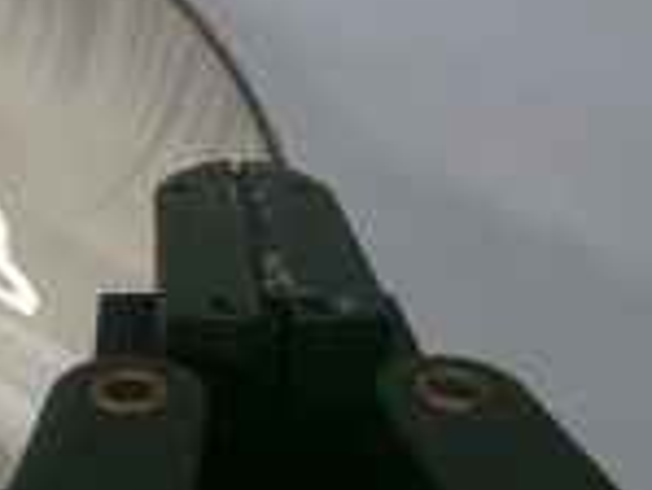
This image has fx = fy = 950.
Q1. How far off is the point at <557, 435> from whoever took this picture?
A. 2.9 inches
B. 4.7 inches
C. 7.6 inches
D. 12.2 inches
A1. A

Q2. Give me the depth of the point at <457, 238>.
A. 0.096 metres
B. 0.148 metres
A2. B

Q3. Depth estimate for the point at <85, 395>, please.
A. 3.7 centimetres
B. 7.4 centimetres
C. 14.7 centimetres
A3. B

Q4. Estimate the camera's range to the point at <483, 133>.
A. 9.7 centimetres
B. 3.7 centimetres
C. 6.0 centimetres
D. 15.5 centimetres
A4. D

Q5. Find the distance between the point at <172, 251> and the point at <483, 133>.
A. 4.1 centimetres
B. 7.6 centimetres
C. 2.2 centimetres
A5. B

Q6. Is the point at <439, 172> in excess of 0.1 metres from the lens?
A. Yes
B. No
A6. A

